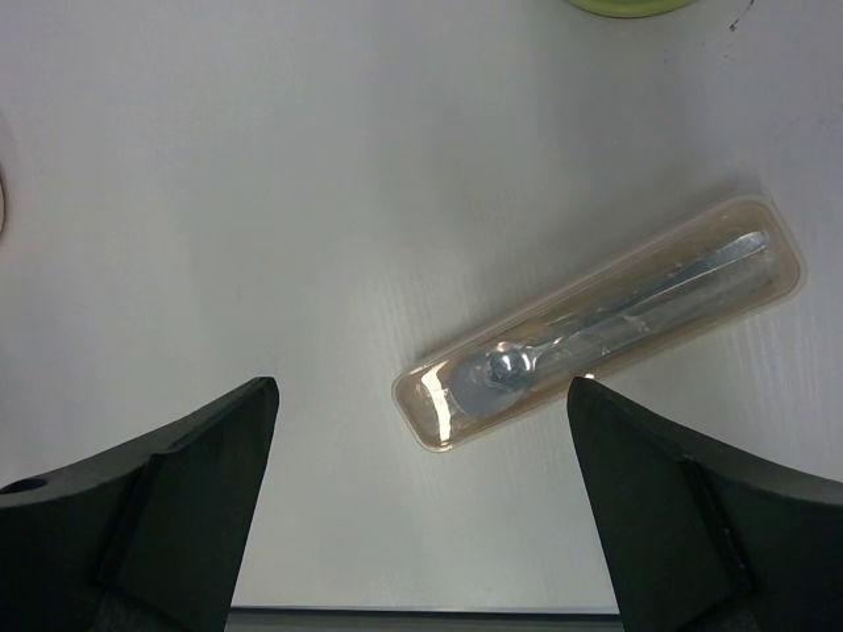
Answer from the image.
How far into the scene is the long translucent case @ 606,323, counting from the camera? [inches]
The long translucent case @ 606,323 appears at a camera distance of 10.0 in.
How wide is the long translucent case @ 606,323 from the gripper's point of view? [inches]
The width across the long translucent case @ 606,323 works out to 1.9 in.
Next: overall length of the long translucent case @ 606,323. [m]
Measured along its longest side, the long translucent case @ 606,323 is about 0.204 m.
